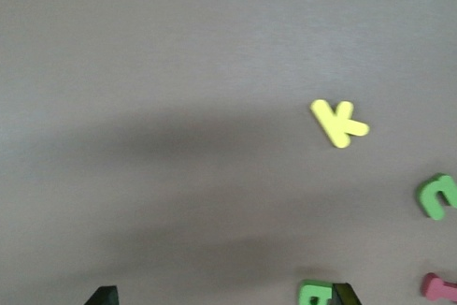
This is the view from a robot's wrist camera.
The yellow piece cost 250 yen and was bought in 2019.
### Wrist camera view: which way, up or down, to aim the gripper at the red letter at column 448, row 291?
In the picture, down.

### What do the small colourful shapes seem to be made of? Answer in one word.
Plastic

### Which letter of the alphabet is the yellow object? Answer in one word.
K

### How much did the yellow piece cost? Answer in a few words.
250 yen

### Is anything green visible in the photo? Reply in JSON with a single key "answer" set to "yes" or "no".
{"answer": "yes"}

### Does the red letter at column 448, row 291 sit on the left-hand side of the gripper in this picture? Reply YES or NO.
NO.

